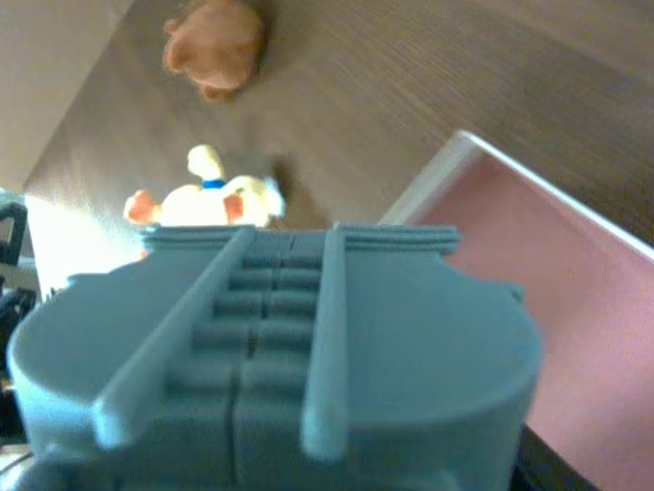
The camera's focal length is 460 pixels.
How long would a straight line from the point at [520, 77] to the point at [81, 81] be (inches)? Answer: approximately 32.1 inches
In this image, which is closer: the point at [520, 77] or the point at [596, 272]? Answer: the point at [596, 272]
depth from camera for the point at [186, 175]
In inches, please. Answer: approximately 21.4 inches
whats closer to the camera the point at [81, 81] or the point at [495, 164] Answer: the point at [495, 164]
